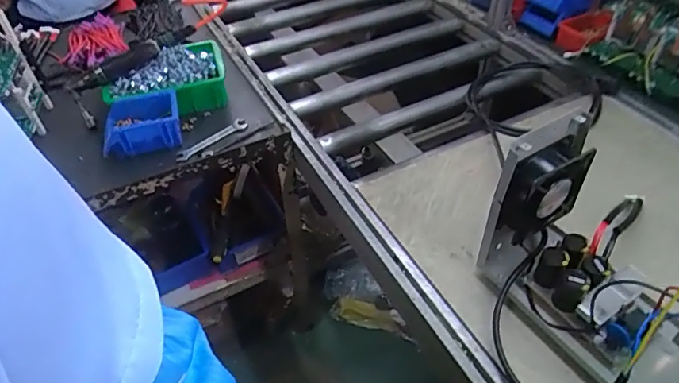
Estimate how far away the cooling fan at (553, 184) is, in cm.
65.4
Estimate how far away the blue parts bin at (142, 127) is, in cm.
95.9
